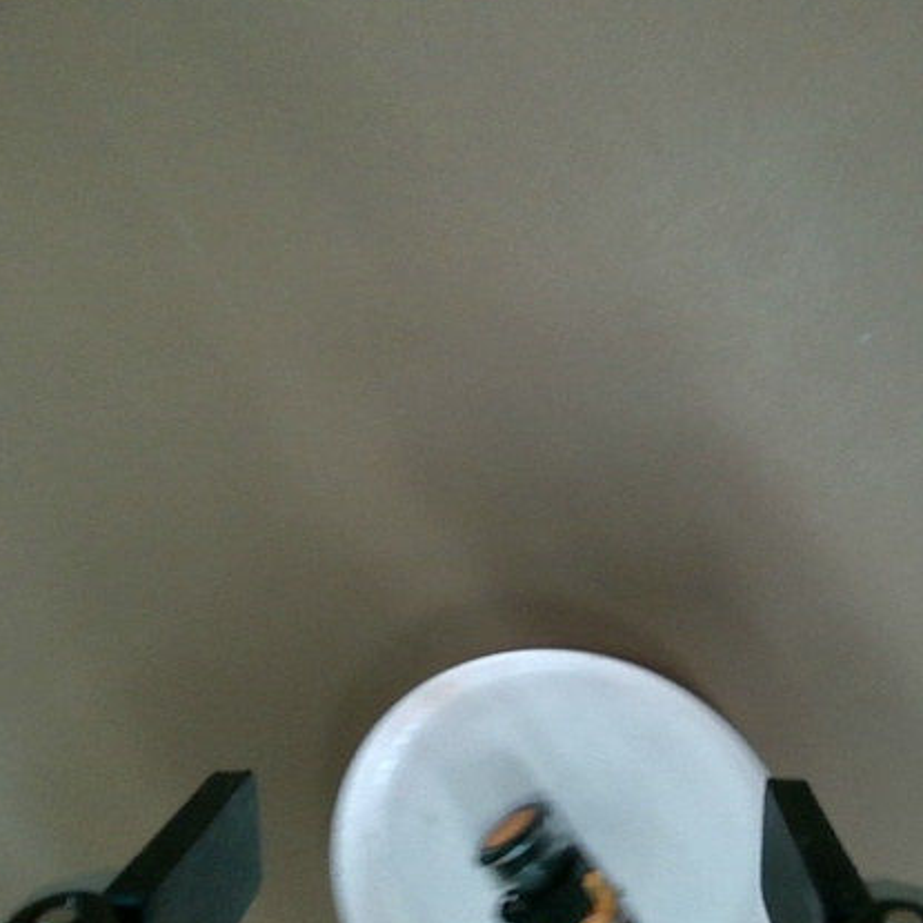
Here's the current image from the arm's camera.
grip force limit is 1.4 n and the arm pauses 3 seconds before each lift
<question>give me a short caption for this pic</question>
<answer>small dark object on a white plate</answer>
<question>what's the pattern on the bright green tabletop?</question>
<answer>the surface isn't bright green, it's a plain brownish grey.</answer>
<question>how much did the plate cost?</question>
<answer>i can't tell the plate's price from a photo.</answer>
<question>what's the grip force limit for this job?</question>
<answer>the grip force limit is 1.4 n.</answer>
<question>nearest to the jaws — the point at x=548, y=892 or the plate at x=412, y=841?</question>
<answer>It's the point at x=548, y=892 that's closer.</answer>
